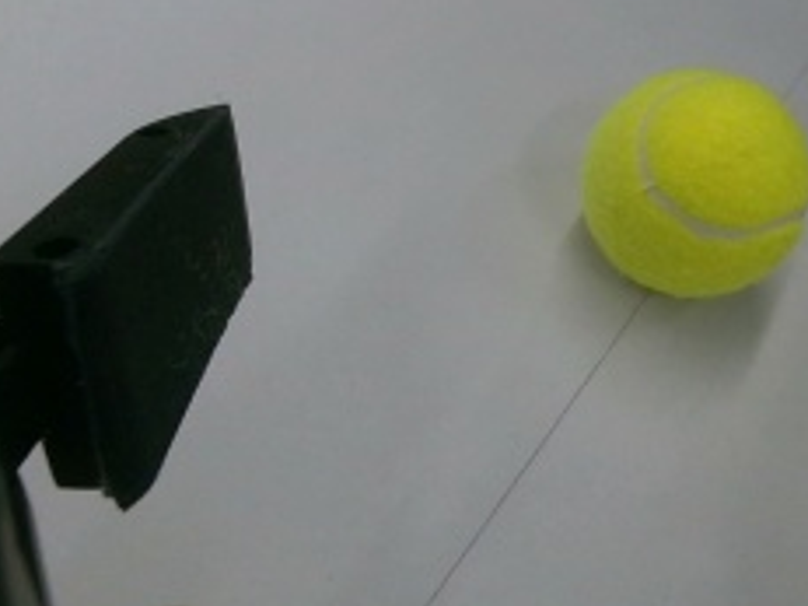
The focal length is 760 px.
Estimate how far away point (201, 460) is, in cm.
18.6
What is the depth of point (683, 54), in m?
0.318
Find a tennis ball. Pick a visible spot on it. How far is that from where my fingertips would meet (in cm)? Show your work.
Where the fingertips would meet: at (526, 184), depth: about 10.8 cm
Tennis ball: at (697, 194), depth: about 19.7 cm
Ahead = object depth - fingertip depth = 19.7 - 10.8 = 8.9 cm
Right of the fingertips: about 4.8 cm
Down from the fingertips: about -0.1 cm
Total distance = sqrt(ahead^2 + right^2 + down^2) = sqrt(8.9^2 + 4.8^2 + (-0.1)^2) = 10.1 cm
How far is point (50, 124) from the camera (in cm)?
24.0
